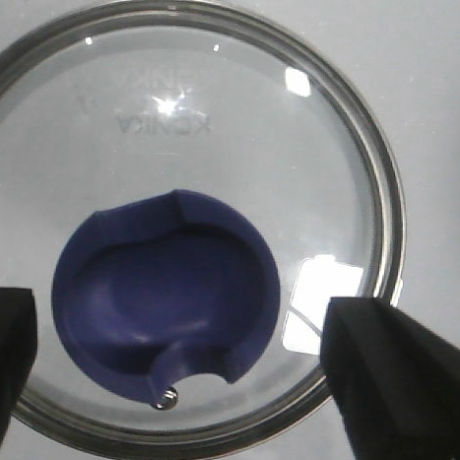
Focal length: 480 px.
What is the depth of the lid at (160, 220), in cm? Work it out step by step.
Physical size ≈ 17.5 cm
Opposite edges: (28, 423), (284, 31)
Size in the image = √((284 - 28)² + (423 - 31)²) = 468 px
Depth = focal length · physical size / size in the image = 480 · 17.5 / 468 = 17.9 cm
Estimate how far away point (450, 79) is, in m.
0.178
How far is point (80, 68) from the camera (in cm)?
17.4
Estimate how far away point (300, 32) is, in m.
0.174
